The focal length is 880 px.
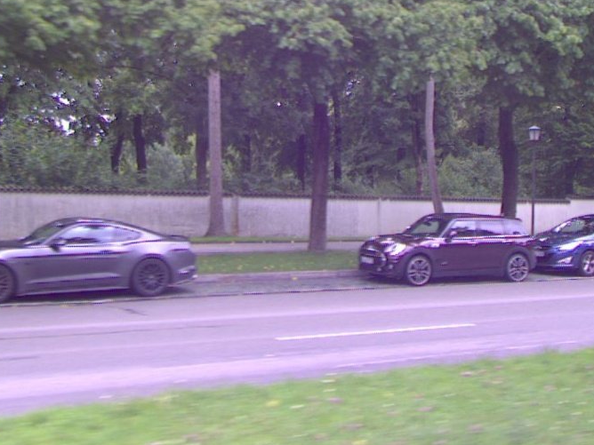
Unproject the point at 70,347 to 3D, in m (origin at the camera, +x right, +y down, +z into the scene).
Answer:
(-2.33, 1.24, 9.17)

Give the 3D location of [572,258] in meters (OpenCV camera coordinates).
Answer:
(6.70, 0.85, 21.10)

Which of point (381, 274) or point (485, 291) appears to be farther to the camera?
point (381, 274)

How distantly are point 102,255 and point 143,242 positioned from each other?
0.76m

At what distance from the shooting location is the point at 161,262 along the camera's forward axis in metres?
16.0

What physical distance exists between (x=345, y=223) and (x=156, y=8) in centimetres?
2165

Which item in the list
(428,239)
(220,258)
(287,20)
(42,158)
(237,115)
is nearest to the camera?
(287,20)

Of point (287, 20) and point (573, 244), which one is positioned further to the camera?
point (573, 244)

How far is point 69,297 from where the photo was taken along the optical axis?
14679 mm

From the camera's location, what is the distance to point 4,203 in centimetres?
2900

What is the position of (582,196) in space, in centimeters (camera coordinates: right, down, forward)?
(1419, -122, 4297)

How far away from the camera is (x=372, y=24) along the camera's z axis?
734 inches

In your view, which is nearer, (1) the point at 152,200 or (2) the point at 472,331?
(2) the point at 472,331

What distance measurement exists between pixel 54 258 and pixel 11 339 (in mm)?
5611

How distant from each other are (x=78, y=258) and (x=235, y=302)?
328 cm

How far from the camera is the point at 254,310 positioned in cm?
1247

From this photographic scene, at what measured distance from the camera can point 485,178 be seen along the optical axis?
42.8 metres

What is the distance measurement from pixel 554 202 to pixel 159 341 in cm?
3542

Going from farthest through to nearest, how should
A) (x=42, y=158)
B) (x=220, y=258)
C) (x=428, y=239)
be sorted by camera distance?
(x=42, y=158) → (x=220, y=258) → (x=428, y=239)

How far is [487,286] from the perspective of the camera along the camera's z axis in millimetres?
16291

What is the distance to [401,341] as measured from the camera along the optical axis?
9.44 m

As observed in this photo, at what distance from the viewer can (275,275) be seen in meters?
18.2

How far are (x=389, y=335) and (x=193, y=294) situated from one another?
6074 mm
